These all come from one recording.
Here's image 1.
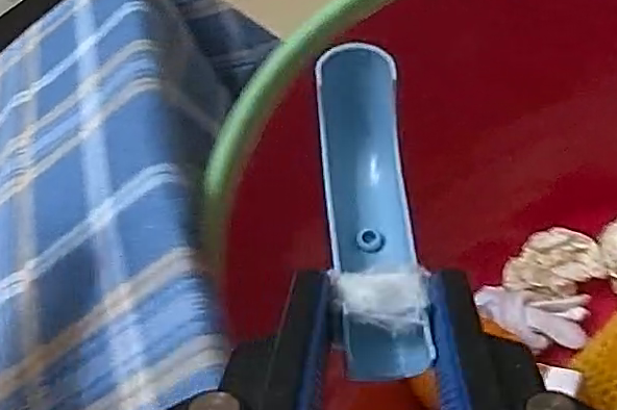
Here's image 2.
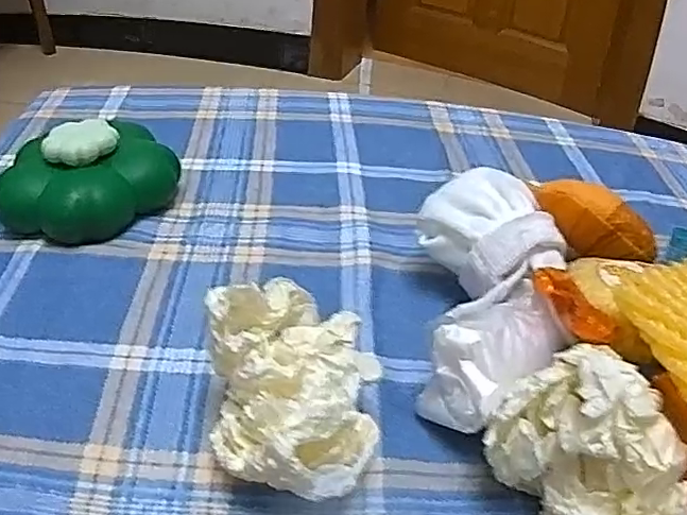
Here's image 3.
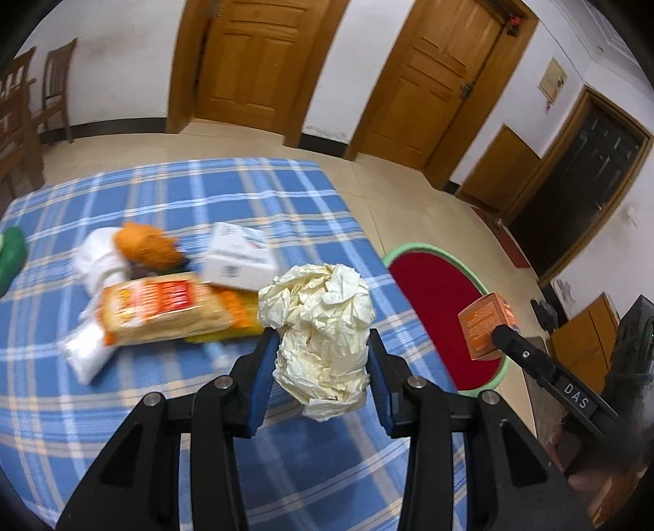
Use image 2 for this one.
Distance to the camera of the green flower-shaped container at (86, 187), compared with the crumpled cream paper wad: farther.
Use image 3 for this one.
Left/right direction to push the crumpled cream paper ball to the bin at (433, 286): right.
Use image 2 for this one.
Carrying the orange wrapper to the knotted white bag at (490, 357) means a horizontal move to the left in the frame.
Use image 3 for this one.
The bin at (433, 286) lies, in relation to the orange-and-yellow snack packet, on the right side of it in the image.
